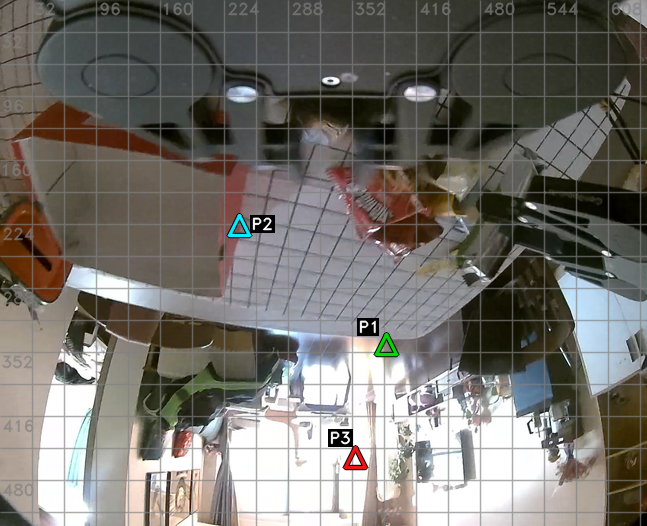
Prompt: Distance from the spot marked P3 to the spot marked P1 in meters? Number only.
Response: 2.53

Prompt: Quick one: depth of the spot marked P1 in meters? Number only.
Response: 2.75

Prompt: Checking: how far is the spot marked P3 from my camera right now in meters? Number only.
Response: 3.84

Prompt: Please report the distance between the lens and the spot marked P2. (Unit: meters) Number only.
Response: 0.42

